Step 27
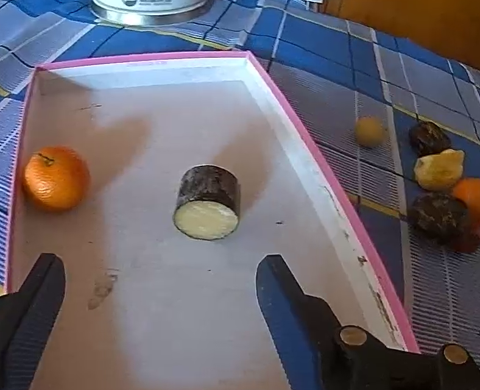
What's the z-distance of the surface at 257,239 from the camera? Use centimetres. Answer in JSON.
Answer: {"estimate_cm": 22.8}
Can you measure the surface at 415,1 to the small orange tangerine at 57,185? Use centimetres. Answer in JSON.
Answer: {"estimate_cm": 58.0}
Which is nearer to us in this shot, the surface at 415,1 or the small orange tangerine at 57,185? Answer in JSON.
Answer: {"estimate": "small orange tangerine at 57,185"}
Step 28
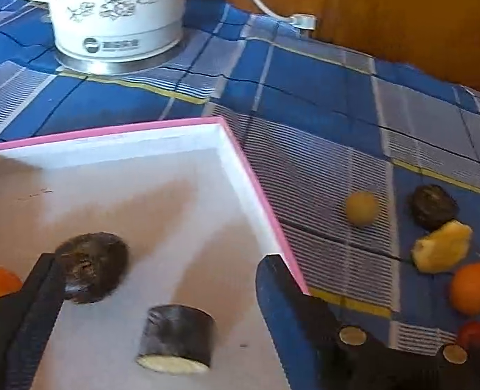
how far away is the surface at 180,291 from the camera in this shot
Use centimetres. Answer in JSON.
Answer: {"estimate_cm": 21.4}
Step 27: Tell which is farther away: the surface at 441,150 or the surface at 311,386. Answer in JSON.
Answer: {"estimate": "surface at 441,150"}
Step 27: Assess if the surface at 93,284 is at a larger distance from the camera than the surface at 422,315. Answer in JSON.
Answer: {"estimate": false}
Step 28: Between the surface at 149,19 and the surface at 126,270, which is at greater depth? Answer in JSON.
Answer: {"estimate": "surface at 149,19"}
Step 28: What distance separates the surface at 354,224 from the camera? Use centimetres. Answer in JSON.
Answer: {"estimate_cm": 27.3}
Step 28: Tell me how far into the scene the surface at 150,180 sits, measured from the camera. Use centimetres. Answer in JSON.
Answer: {"estimate_cm": 26.4}
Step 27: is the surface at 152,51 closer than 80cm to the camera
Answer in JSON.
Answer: {"estimate": true}
